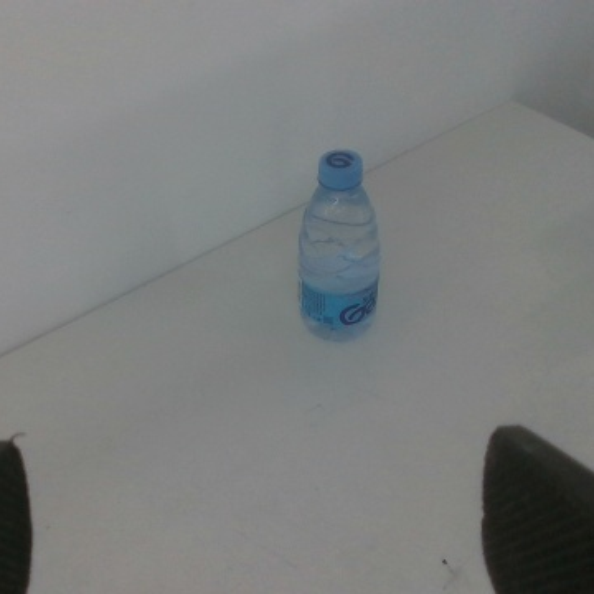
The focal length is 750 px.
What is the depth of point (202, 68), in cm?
60.3
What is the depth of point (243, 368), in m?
0.621
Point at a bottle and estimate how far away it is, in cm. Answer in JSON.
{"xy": [339, 249], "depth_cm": 56.0}
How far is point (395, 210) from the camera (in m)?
0.752
